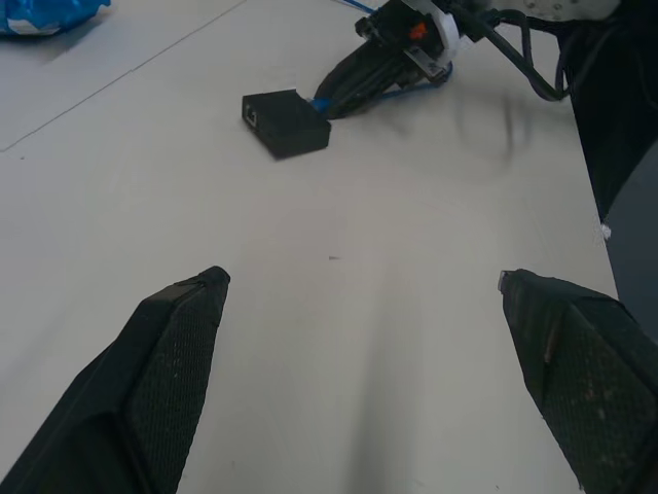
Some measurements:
**Question:** Estimate the distance that separates the spot at 606,434 and the spot at 388,426. Use centimeters. No need to be exact. Digits only.
**Answer:** 11

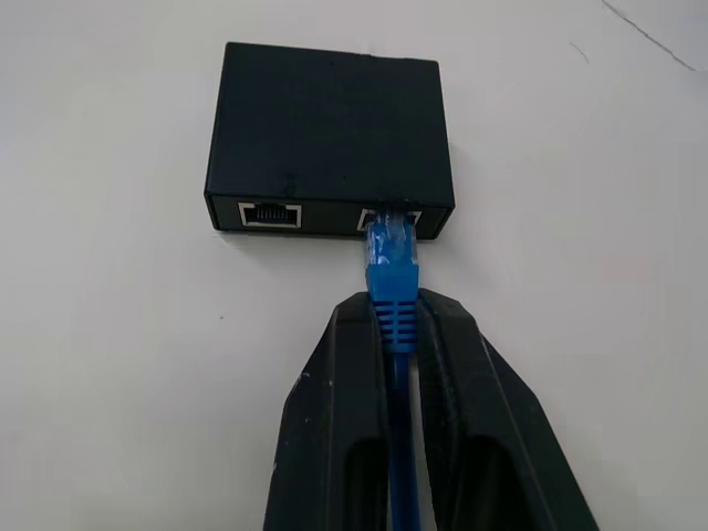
**Question:** Estimate the distance that separates the spot at 233,376 and the spot at 382,73. Use centimeters. No need to be exact. Digits only.
**Answer:** 8

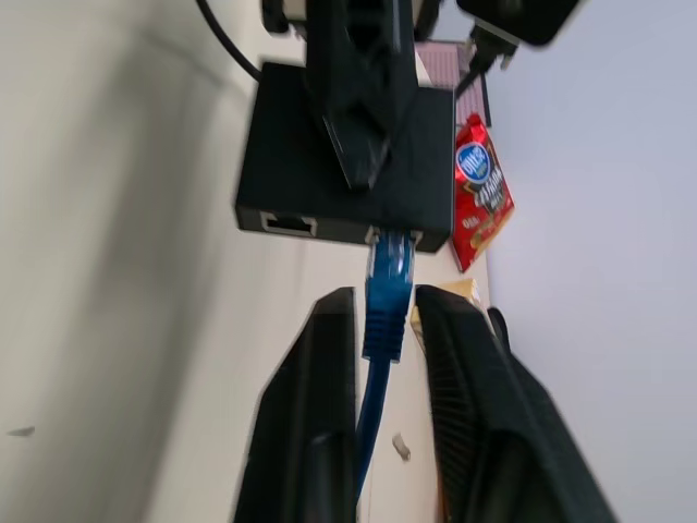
**Question:** Estimate the distance that separates the spot at 124,112 and the spot at 28,412. Use centimeters. No need to be exact. Digits only.
**Answer:** 13

